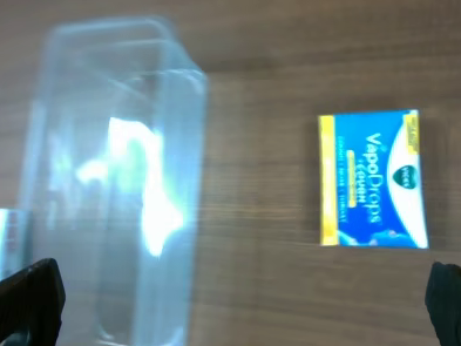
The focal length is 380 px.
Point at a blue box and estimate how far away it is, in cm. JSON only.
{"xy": [371, 182], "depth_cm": 31.1}
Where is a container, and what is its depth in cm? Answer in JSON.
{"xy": [110, 183], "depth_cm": 41.8}
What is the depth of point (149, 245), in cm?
39.1
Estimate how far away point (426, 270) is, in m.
0.316
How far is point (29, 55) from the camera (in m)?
0.489
